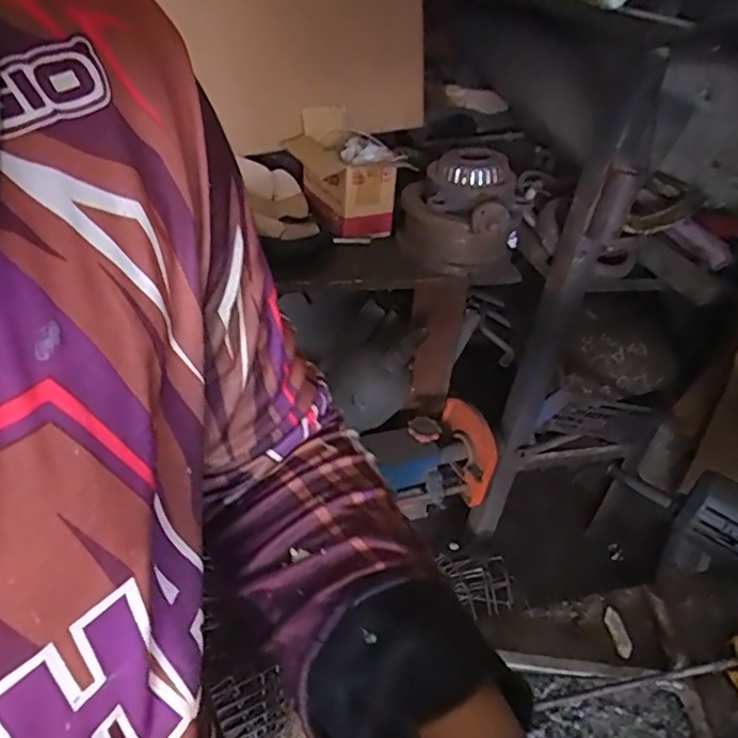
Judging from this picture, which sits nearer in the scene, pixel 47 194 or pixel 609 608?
pixel 47 194

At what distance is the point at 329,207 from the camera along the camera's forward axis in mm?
1157

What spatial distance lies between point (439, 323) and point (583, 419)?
393 mm

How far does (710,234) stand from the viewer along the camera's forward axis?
1126 millimetres

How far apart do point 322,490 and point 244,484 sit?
0.04 meters

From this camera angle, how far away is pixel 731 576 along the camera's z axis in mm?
483

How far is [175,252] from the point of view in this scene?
8.24 inches

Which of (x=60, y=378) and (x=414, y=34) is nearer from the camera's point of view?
(x=60, y=378)

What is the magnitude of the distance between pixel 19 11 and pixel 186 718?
23.9 cm

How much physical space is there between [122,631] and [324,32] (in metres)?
1.32

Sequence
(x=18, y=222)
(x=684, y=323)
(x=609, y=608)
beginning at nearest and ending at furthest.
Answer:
(x=18, y=222), (x=609, y=608), (x=684, y=323)

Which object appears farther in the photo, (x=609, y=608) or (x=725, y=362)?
(x=725, y=362)

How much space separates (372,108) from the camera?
1323mm

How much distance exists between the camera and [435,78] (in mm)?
1611

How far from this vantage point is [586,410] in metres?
1.30

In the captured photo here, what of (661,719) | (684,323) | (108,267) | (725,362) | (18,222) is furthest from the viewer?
(684,323)

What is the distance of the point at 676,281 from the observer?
1.08 metres

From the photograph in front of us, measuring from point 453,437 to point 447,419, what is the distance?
0.163ft

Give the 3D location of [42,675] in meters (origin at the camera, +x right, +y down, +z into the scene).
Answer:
(-0.098, 0.092, 0.183)

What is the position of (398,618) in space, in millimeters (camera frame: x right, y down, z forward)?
(12, 98, 240)

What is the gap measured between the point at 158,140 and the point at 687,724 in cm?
45.0

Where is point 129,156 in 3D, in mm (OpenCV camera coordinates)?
(-75, -67, 192)

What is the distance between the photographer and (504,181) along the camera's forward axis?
109.7 cm
